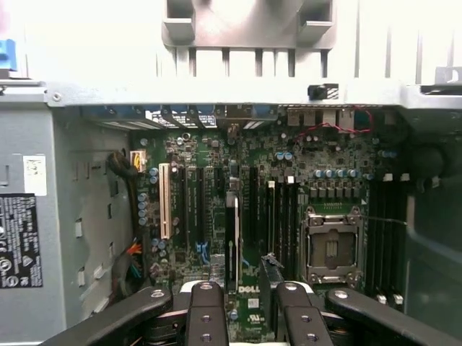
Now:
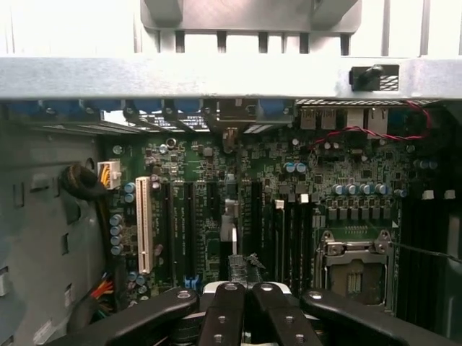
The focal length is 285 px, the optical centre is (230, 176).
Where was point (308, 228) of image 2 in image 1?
[294, 204]
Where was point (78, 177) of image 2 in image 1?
[120, 160]
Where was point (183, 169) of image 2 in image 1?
[195, 157]
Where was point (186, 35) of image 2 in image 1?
[197, 51]
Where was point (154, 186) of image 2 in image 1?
[173, 170]
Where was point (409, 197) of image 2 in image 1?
[374, 180]
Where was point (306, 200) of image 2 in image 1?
[292, 181]
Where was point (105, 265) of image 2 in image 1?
[132, 234]
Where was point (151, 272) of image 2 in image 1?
[170, 238]
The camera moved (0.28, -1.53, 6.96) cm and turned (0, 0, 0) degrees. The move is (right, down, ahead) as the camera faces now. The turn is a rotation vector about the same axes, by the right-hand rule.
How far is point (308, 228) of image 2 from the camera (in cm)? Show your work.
In image 1: (294, 204)
Lens distortion: small
Corrected for the turn = (294, 204) rotated by (0, 0, 0) degrees = (294, 204)
Disparity in y = 204 - 228 = -24 px
Pixels from centre = 204 - 176 = 28 px
Depth = (focal length * move down - pixels from centre * move ahead) / disparity = (285 * (-1.53) - 28 * 6.96) / (-24) = (-436.05 - 194.88) / (-24) = -630.93 / (-24) = 26.3 cm
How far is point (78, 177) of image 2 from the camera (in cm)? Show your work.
In image 1: (120, 160)
Lens distortion: small
Corrected for the turn = (120, 160) rotated by (0, 0, 0) degrees = (120, 160)
Disparity in x = 120 - 78 = 42 px
Pixels from centre = 120 - 230 = -110 px
Depth = (focal length * move right - pixels from centre * move ahead) / disparity = (285 * 0.28 - (-110) * 6.96) / 42 = (79.8 - (-765.6)) / 42 = 845.4 / 42 = 20.1 cm
